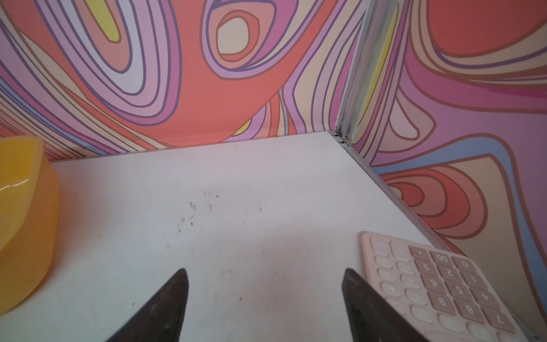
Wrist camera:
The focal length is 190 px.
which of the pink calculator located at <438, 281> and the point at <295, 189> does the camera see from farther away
point at <295, 189>
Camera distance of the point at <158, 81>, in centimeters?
35.7
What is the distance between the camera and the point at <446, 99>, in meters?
0.257
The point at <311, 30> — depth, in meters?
0.355
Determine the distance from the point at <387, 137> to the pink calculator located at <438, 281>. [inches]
9.4
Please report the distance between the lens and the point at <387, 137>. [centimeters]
36.0
